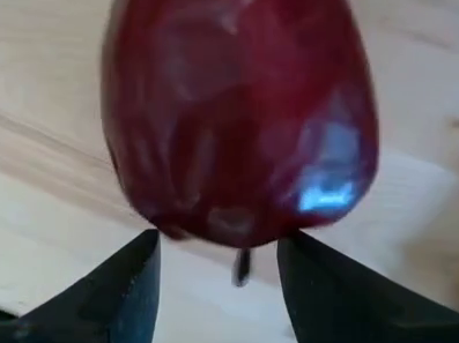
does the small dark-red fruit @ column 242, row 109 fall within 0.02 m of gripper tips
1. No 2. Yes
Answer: 1.
